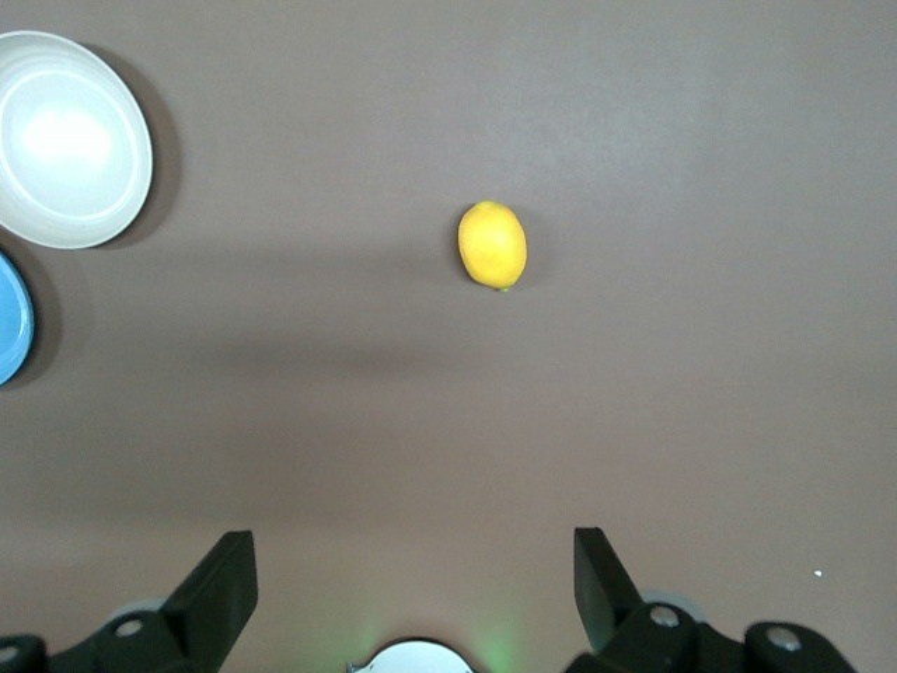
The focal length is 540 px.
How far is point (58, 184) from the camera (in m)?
0.543
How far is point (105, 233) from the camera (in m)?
0.540
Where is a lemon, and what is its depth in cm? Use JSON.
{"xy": [491, 232], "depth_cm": 50.0}
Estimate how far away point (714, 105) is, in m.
0.508
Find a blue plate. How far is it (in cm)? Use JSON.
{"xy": [17, 314], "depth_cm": 56.4}
